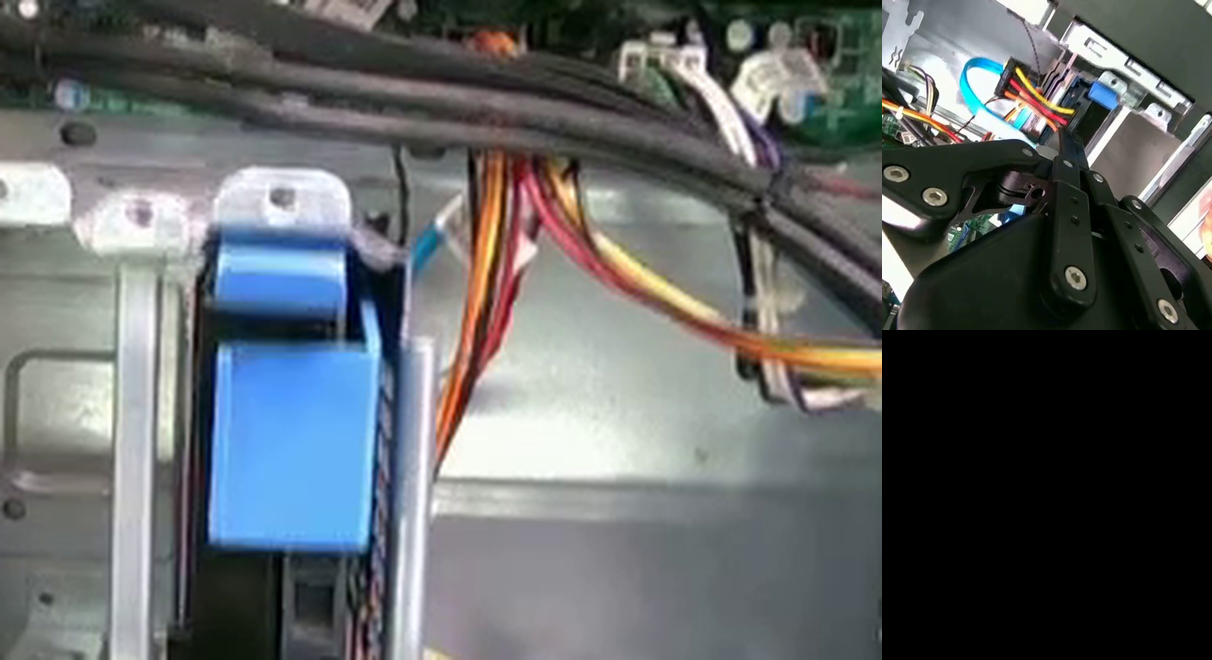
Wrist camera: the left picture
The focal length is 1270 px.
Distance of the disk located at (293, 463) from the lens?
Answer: It's roughly 162 mm from the lens.
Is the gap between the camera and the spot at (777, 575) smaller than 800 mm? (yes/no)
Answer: yes
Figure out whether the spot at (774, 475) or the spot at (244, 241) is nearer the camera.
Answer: The spot at (244, 241) is closer to the camera.
